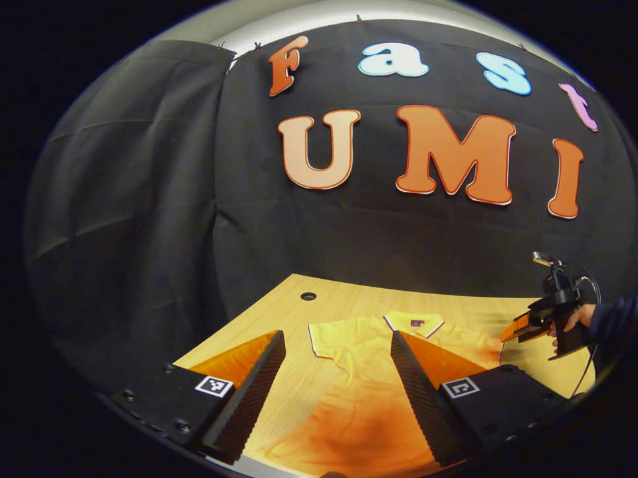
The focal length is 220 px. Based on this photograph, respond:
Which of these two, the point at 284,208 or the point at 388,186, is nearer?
the point at 388,186

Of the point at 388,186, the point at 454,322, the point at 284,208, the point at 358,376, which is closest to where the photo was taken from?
the point at 358,376

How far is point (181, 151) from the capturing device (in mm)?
706

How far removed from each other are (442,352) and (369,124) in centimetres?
73.4

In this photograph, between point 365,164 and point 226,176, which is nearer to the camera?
point 365,164

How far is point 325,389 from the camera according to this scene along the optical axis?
348 mm

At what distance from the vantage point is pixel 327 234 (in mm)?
795

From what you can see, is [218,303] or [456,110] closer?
[456,110]

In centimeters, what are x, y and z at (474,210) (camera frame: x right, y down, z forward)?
(48.9, -10.9, 53.8)

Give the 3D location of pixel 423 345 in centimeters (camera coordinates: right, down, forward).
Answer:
(7.1, 8.4, 11.7)

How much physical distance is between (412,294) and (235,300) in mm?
813

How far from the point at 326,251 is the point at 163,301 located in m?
0.73

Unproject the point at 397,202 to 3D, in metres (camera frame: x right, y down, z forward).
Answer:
(0.260, -0.139, 0.663)

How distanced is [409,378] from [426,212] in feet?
2.12

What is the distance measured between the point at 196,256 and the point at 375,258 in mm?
757

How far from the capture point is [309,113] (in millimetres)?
674

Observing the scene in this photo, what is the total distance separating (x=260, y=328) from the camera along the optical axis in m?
0.57

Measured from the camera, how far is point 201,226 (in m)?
0.85

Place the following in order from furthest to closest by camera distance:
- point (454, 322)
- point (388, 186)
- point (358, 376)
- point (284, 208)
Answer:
point (284, 208) → point (388, 186) → point (454, 322) → point (358, 376)

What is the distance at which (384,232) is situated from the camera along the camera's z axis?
28.06 inches

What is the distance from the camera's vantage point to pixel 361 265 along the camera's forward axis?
784mm

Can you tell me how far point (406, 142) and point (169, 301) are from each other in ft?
3.70

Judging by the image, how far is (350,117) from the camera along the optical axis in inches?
24.43
